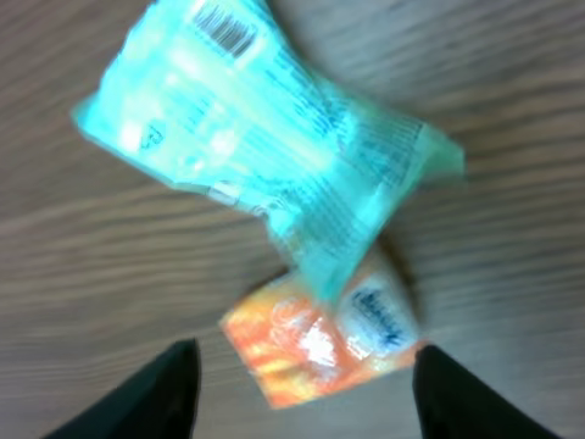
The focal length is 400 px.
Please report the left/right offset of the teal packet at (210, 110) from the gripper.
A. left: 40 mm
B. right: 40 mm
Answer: A
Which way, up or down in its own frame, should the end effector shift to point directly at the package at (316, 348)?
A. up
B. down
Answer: B
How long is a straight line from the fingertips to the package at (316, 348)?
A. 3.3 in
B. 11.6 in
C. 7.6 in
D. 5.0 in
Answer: A
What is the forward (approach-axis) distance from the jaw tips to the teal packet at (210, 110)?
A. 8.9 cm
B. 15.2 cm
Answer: A
